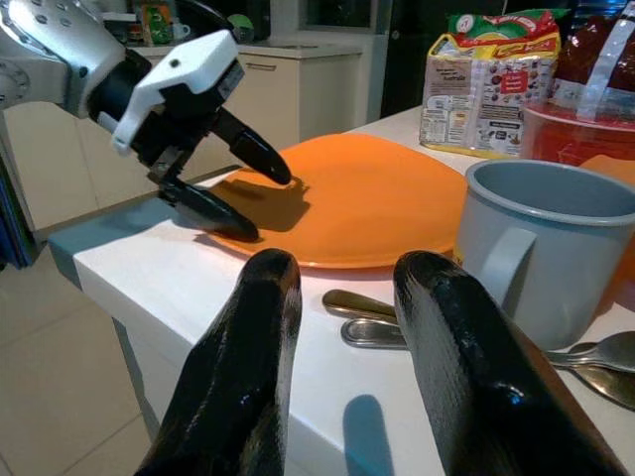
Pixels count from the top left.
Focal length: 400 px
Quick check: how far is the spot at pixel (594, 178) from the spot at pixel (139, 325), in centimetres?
Around 27.1 centimetres.
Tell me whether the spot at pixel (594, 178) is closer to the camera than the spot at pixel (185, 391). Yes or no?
No.
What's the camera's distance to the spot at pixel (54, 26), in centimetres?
Around 23.7 centimetres.
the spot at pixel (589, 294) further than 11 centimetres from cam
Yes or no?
Yes.
